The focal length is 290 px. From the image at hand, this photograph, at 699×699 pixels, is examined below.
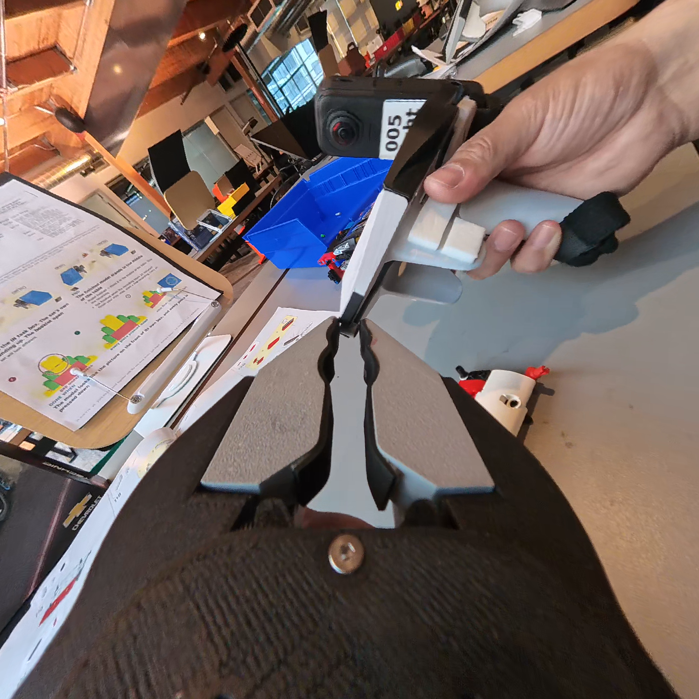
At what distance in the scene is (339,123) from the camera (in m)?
0.20

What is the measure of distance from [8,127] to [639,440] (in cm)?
779.8

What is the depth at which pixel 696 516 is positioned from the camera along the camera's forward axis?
0.12 meters

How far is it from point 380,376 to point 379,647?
0.06 meters

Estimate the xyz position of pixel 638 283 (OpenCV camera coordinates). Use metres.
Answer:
(0.186, -0.042, 0.189)

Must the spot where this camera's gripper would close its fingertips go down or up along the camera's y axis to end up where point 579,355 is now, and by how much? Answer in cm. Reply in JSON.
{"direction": "down", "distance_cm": 1.9}

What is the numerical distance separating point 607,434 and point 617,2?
542 millimetres

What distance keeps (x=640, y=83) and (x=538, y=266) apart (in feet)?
0.28

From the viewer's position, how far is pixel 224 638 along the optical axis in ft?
0.14

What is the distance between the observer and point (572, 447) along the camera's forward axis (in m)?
0.15

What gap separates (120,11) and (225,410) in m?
6.04

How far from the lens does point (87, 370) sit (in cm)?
40.6

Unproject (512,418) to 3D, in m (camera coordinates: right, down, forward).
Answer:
(0.090, 0.038, 0.162)

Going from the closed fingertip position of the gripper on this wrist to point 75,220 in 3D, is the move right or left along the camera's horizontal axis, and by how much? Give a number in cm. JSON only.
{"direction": "left", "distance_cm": 46.6}

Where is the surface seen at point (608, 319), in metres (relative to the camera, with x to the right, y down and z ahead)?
(0.164, -0.019, 0.185)

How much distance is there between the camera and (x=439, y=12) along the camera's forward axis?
157.25 inches

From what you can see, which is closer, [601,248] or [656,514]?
[656,514]

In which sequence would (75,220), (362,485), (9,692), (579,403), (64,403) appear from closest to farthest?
(579,403)
(362,485)
(9,692)
(64,403)
(75,220)

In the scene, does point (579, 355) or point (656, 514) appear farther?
point (579, 355)

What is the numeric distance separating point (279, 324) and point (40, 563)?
0.44m

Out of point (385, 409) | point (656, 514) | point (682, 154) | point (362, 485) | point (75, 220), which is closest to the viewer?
point (385, 409)

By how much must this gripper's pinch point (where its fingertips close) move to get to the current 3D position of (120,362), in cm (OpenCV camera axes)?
(-33.1, 3.3, 27.1)

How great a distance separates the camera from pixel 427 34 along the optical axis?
4238 mm

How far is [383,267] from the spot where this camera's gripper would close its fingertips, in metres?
0.04

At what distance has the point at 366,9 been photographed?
4.93m

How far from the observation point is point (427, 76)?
0.66m

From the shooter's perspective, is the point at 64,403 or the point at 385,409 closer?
the point at 385,409
